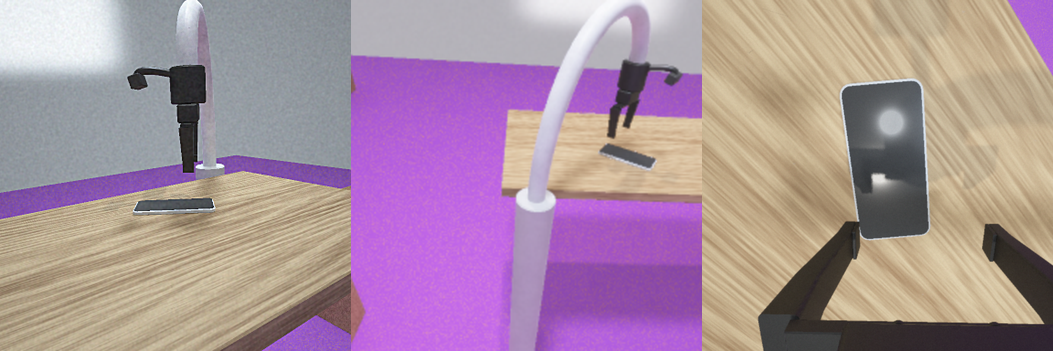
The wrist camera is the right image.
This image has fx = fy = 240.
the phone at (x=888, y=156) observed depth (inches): 9.1
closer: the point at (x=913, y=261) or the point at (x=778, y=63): point at (x=778, y=63)
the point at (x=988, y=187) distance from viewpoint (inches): 9.5
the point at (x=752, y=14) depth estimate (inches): 8.4
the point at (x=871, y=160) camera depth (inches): 9.2
